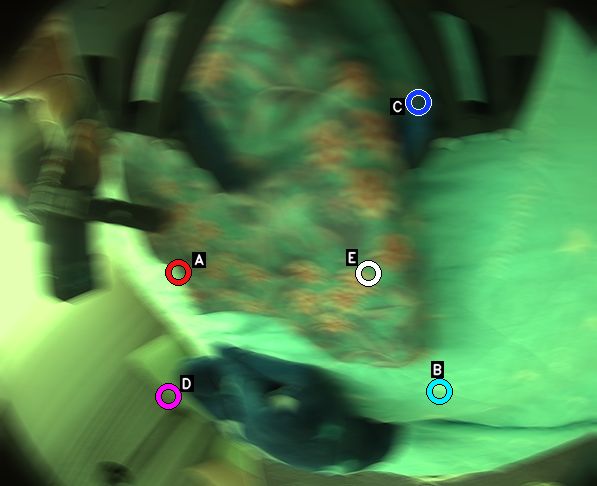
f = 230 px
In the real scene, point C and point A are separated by 0.226 m, point to point.
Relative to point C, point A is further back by 0.133 m.
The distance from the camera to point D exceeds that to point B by 0.686 m.
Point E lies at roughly 0.111 m from the camera.
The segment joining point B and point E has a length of 0.179 m.
